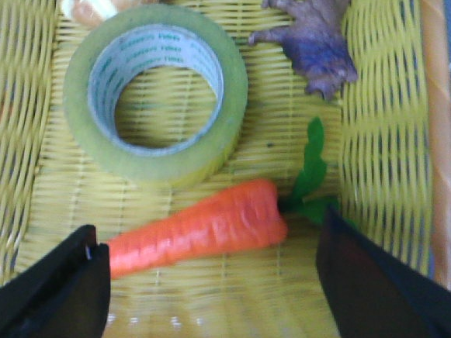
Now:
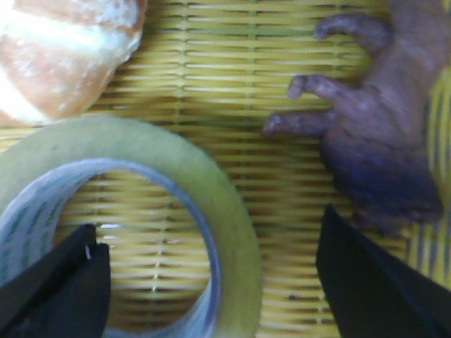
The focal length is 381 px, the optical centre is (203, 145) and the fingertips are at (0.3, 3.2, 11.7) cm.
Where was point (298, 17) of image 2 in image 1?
out of view
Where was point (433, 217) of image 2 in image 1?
[351, 78]
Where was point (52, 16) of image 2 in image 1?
out of view
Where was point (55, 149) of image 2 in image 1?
[131, 20]
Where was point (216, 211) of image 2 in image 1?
[220, 48]
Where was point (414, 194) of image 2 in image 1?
[337, 58]
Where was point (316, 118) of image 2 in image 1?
[279, 28]
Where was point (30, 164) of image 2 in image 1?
[116, 28]
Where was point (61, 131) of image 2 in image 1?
[134, 11]
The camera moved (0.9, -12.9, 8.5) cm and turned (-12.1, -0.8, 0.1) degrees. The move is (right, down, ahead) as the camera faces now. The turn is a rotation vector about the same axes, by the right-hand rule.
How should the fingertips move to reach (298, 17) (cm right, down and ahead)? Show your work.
Match in image 1: out of view, so can't triangulate
Estimated depth ≈ 18.0 cm
Right of the camera = (x - centre x) · depth / focal length = (298 - 203) · 18.0 / 381 = 4.5 cm
Down from the camera = (y - centre y) · depth / focal length = (17 - 145) · 18.0 / 381 = -6.0 cm
Offset = (right, down, depth) - fingertips = (4.5, -6.0, 18.0) - (0.3, 3.2, 11.7) = (4.2, -9.2, 6.3) cm
Would closing now pinch that exact spot? no
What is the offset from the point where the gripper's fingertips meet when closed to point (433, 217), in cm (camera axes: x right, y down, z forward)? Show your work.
Match in image 1: (351, 78)
Lens distortion: small
Without the rotation = (351, 78) rotated by (12.1, 0.8, -0.1) degrees = (367, -10)
Parallax in y = -10 - 217 = -227 px
Pixels from centre = -10 - 145 = -155 px
Depth = (focal length · move down - pixels from centre · move ahead) / parallax = (381 · (-12.9) - (-155) · 8.5) / (-227) = (-4914.9 - (-1317.5)) / (-227) = -3597.4 / (-227) = 15.8 cm
Right of the camera = (x - centre x) · depth / focal length = (433 - 203) · 15.8 / 381 = 9.5 cm
Down from the camera = (y - centre y) · depth / focal length = (217 - 145) · 15.8 / 381 = 3.0 cm
Offset = (right, down, depth) - fingertips = (9.5, 3.0, 15.8) - (0.3, 3.2, 11.7) = (9.2, -0.2, 4.1) cm
Would closing now pinch that exact spot? no
